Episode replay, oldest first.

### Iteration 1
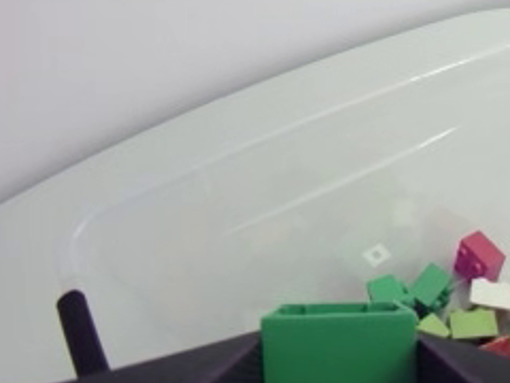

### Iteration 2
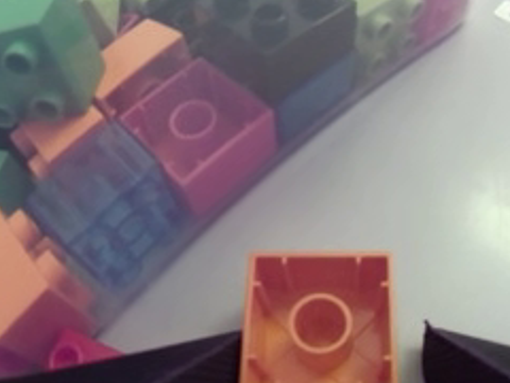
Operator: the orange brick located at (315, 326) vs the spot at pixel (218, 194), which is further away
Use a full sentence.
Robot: In this photo, of the orange brick located at (315, 326) and the spot at pixel (218, 194), the more distant one is the spot at pixel (218, 194).
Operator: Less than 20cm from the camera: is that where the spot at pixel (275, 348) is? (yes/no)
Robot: Yes
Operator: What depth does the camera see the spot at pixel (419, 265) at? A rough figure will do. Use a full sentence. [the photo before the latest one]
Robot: Looking through the camera, the spot at pixel (419, 265) is about 32cm away.
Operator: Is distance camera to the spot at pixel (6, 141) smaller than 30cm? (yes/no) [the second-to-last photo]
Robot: No
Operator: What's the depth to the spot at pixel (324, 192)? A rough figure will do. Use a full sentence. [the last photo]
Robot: The depth of the spot at pixel (324, 192) is 14cm.
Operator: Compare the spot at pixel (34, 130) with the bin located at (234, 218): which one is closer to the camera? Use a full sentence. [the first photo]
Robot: Of the two, the spot at pixel (34, 130) and the bin located at (234, 218), the one nearest the camera is the bin located at (234, 218).
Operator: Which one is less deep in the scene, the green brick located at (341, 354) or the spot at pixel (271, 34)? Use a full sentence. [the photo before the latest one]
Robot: Of the spot at pixel (271, 34) and the green brick located at (341, 354), the one nearer the lens is the green brick located at (341, 354).
